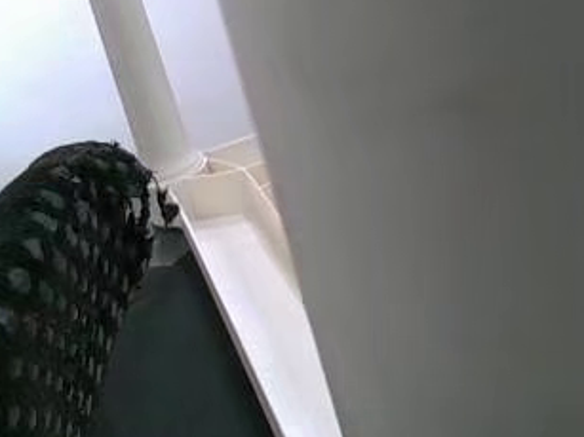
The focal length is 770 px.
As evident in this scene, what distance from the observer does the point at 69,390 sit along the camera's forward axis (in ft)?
0.23

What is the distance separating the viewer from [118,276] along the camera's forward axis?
84mm

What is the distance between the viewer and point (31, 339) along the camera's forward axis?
6.6 centimetres

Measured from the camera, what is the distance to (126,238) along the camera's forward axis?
8.7cm

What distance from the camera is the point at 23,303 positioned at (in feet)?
0.22

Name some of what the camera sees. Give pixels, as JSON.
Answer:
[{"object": "leg", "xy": [550, 152]}]

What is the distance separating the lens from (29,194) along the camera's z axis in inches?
3.04

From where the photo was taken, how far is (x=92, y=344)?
2.93 inches
